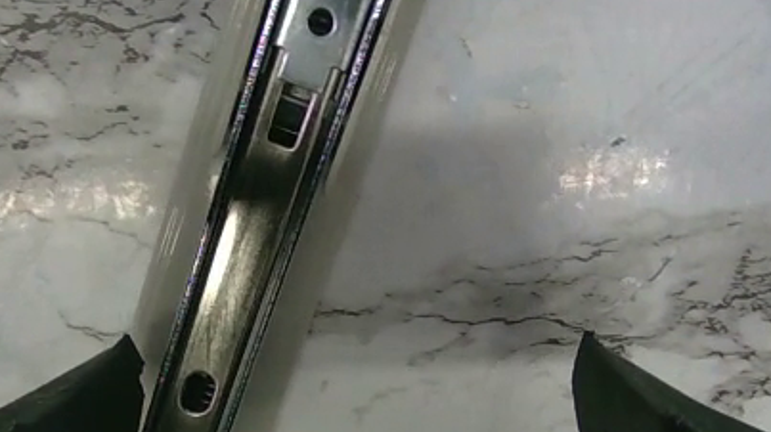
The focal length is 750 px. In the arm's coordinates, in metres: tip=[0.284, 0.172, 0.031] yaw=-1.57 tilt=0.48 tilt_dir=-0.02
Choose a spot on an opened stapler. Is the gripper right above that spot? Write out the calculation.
Opened stapler: at (276, 184)
Going straight down, the gripper lands at: (358, 323)
Gap right in the image: about -0.012 m
Gap up in the image: about 0.040 m
Image right, in the arm's axes = (cos(yaw), sin(yaw)) = (cos(-1.57), sin(-1.57)) = (0.001, -1.000)
Image up, in the arm's axes = (-sin(yaw), cos(yaw)) = (1.000, 0.001)
Move = gap right * image right + gap up * image up = -0.012 * (0.001, -1.000) + 0.040 * (1.000, 0.001) = (0.040, 0.012) m
Target = tip + move = (0.284, 0.172) + (0.040, 0.012) = (0.324, 0.184) m
Distance to move = sqrt(0.040^2 + 0.012^2) = 0.042 m
Lined up (within 0.02 m)? 0.042 >= 0.02, so no
